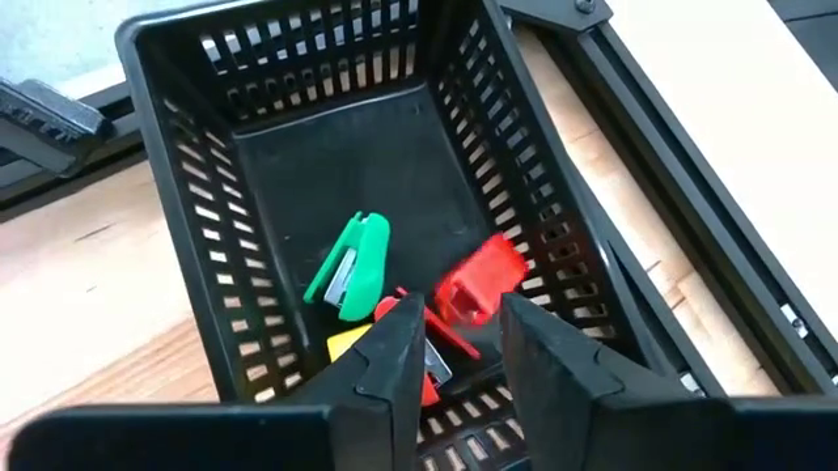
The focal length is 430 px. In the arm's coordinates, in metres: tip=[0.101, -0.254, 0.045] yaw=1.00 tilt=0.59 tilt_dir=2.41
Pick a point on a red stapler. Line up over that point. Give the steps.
Red stapler: pixel (481, 278)
Where the gripper would land: (440, 315)
Gap right in the image ≈ 0.014 m
Gap up in the image ≈ 0.012 m
Image right, in the arm's axes = (cos(yaw), sin(yaw)) = (cos(1.00), sin(1.00)) = (0.540, 0.841)
Image up, in the arm's axes = (-sin(yaw), cos(yaw)) = (-0.841, 0.540)
Move = gap right · image right + gap up · image up = 0.014 · (0.540, 0.841) + 0.012 · (-0.841, 0.540) = (-0.003, 0.018) m
Goal = tip + move = (0.101, -0.254) + (-0.003, 0.018) = (0.098, -0.236) m
Length of the move = √((-0.003)² + 0.018²) = 0.018 m
Already lined up (within 0.02 m)? 0.018 < 0.02, so yes
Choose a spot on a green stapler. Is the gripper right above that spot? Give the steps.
Green stapler: pixel (355, 263)
Where the gripper would land: (440, 315)
Gap right in the image ≈ -0.030 m
Gap up in the image ≈ 0.017 m
Image right, in the arm's axes = (cos(yaw), sin(yaw)) = (cos(1.00), sin(1.00)) = (0.540, 0.841)
Image up, in the arm's axes = (-sin(yaw), cos(yaw)) = (-0.841, 0.540)
Move = gap right · image right + gap up · image up = -0.030 · (0.540, 0.841) + 0.017 · (-0.841, 0.540) = (-0.030, -0.016) m
Goal = tip + move = (0.101, -0.254) + (-0.030, -0.016) = (0.071, -0.270) m
Length of the move = √((-0.030)² + (-0.016)²) = 0.034 m
Lined up (within 0.02 m)? 0.034 ≥ 0.02, so no
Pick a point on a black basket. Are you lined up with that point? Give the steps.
Black basket: pixel (237, 223)
Where the gripper would land: (440, 315)
Gap right in the image ≈ -0.070 m
Gap up in the image ≈ 0.030 m
Image right, in the arm's axes = (cos(yaw), sin(yaw)) = (cos(1.00), sin(1.00)) = (0.540, 0.841)
Image up, in the arm's axes = (-sin(yaw), cos(yaw)) = (-0.841, 0.540)
Move = gap right · image right + gap up · image up = -0.070 · (0.540, 0.841) + 0.030 · (-0.841, 0.540) = (-0.063, -0.043) m
Goal = tip + move = (0.101, -0.254) + (-0.063, -0.043) = (0.038, -0.297) m
Length of the move = √((-0.063)² + (-0.043)²) = 0.076 m
Lined up (within 0.02 m)? 0.076 ≥ 0.02, so no
